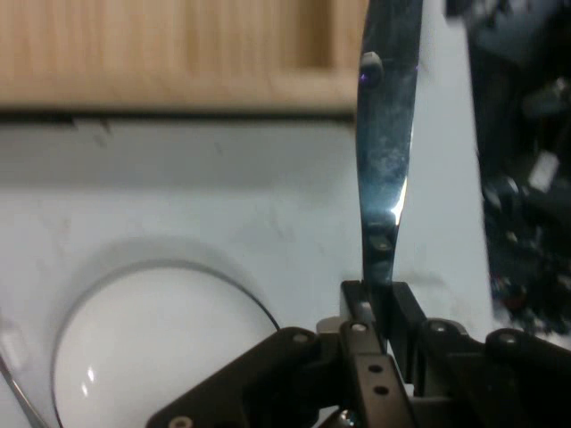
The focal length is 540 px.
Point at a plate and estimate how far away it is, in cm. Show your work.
Location: (144, 342)
Edges: (54, 402), (227, 276)
Apparent size = sqrt((227 - 54)^2 + (402 - 276)^2) = 214 px
Physical size: about 15.9 cm
Depth = focal length * physical size / apparent size = 540 * 15.9 / 214 = 40.1 cm
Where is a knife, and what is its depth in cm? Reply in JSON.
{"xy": [388, 134], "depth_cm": 16.4}
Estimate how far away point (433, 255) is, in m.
0.404
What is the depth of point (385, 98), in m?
0.160
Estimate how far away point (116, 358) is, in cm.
41.4
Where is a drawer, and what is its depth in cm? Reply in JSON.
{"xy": [179, 53], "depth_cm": 39.9}
